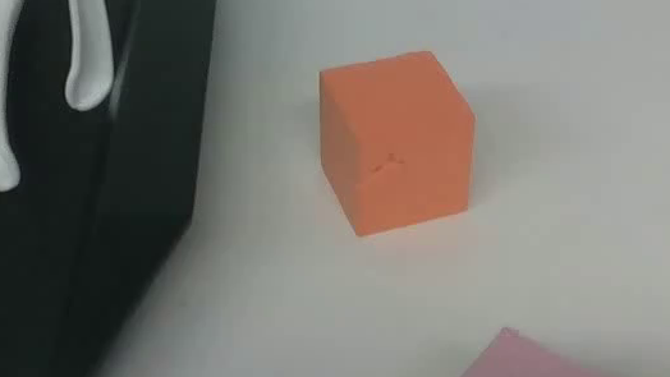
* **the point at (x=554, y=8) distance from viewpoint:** 0.421 m.
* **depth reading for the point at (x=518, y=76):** 0.391 m.
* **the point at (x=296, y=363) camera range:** 0.302 m.
